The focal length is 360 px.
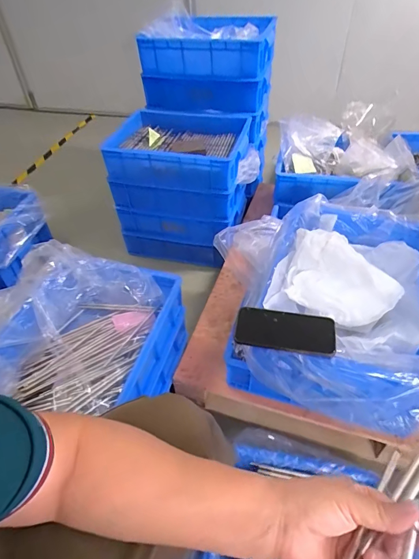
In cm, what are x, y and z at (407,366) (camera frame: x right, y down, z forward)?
(30.1, 13.2, 54.8)

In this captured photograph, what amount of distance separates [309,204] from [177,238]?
21.63 inches

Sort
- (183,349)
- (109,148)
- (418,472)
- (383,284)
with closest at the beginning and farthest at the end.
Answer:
(418,472) → (383,284) → (183,349) → (109,148)

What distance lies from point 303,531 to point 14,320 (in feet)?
2.183

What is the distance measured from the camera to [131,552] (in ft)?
1.252

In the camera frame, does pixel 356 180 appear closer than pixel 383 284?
No

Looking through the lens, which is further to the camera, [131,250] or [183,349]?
[131,250]

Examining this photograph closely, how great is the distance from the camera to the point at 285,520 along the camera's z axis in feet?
0.988

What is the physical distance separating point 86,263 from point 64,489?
22.13 inches

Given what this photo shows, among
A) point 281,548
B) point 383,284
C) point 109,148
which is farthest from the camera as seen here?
point 109,148

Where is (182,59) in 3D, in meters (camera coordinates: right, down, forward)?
(-0.079, -0.632, 1.034)

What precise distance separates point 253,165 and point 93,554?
3.302ft

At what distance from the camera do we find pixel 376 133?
112.0cm

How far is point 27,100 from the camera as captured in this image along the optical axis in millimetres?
2421

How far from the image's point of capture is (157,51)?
1.041m

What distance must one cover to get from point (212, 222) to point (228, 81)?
1.341 ft

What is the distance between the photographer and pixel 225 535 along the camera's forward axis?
0.305 m

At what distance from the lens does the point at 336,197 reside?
1.028 meters

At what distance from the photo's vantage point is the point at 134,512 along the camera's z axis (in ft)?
1.012

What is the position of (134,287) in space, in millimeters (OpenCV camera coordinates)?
(-166, 17, 793)

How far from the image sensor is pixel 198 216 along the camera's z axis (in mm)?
1123

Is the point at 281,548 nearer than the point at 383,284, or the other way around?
the point at 281,548

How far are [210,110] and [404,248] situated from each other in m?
0.737
